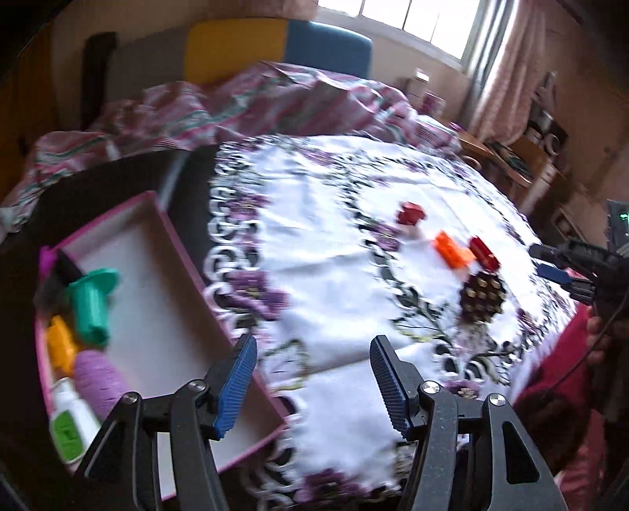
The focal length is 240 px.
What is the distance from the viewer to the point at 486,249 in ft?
1.036

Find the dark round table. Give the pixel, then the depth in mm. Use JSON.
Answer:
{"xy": [130, 173], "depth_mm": 322}

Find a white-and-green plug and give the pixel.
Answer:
[69,425]

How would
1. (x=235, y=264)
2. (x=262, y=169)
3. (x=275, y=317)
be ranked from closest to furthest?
(x=275, y=317)
(x=235, y=264)
(x=262, y=169)

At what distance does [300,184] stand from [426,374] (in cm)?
30.0

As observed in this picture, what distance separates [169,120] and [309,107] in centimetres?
37.7

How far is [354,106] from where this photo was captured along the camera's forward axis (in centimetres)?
51.0

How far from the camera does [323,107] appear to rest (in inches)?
20.65

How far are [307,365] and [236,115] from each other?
65.9cm

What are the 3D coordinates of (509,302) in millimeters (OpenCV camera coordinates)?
(306, 41, 282)

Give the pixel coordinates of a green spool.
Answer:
(92, 305)

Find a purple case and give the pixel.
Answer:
(96,374)

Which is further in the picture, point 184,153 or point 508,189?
point 508,189

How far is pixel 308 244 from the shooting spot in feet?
0.897

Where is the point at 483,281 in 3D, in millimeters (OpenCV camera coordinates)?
(193, 7, 223)

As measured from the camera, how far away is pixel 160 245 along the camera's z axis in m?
0.230

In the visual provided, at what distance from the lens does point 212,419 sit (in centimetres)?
6.1

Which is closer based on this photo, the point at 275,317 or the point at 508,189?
the point at 275,317

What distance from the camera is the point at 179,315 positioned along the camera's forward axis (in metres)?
0.190

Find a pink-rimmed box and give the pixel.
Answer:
(169, 224)

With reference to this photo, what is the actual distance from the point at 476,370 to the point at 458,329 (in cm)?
5.3

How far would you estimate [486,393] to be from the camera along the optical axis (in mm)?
189
